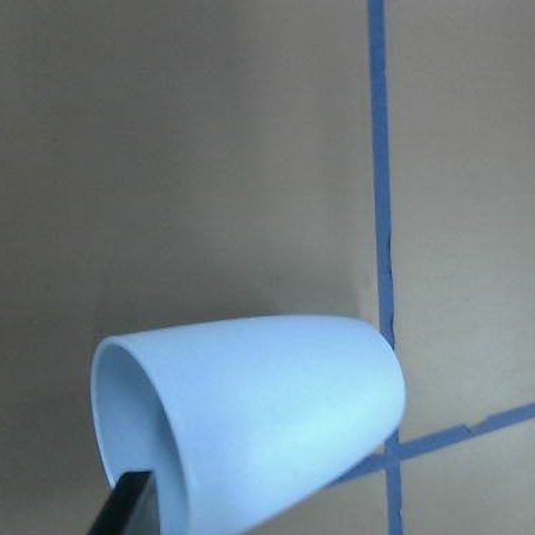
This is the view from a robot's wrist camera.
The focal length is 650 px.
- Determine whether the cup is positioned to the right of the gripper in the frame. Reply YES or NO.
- NO
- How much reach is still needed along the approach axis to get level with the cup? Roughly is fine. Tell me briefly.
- About 5 cm, forward only.
